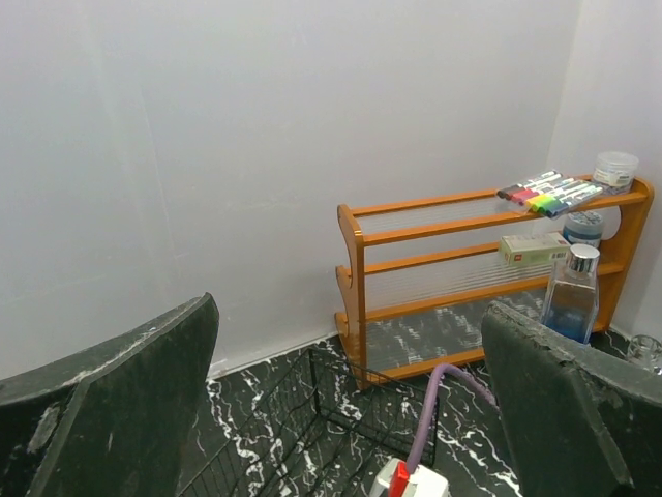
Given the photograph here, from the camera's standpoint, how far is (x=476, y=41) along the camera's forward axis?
0.759m

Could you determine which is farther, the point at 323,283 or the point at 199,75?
the point at 323,283

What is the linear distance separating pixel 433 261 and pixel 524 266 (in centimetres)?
15.8

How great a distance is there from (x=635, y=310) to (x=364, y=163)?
60.3cm

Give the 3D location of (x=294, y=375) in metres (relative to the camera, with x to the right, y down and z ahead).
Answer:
(-0.064, 0.225, 0.795)

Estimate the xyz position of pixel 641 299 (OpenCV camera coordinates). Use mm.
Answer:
(596, 98, 821)

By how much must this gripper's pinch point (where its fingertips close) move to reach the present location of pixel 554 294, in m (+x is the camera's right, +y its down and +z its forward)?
(0.274, 0.038, 0.392)

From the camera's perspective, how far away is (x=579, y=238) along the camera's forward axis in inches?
30.25

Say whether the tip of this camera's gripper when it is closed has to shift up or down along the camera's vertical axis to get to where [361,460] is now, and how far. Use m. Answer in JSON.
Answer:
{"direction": "down", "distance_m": 0.288}

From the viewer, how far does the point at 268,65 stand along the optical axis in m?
0.643

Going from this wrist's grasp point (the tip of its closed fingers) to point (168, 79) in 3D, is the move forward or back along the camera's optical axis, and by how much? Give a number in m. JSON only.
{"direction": "forward", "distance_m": 0.449}

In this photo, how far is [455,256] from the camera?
80.6cm

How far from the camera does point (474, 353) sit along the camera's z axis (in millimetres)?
783

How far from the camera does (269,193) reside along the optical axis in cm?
73.3

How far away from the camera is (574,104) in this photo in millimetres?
856

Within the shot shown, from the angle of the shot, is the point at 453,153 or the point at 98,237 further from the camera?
the point at 453,153

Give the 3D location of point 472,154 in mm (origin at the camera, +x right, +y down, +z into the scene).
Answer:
(279, -184, 870)

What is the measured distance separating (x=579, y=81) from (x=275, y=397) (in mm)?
812

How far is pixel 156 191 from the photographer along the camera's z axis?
2.157ft

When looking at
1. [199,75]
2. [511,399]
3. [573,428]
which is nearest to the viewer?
[573,428]

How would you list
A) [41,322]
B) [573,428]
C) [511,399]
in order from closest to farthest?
[573,428] < [511,399] < [41,322]

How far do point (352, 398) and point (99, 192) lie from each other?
494mm

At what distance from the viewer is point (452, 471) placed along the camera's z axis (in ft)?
2.021

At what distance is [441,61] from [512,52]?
15.7 cm

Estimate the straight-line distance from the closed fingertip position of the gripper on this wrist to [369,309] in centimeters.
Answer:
56.0

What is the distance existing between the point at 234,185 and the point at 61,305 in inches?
12.04

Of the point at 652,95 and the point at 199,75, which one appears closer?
the point at 199,75
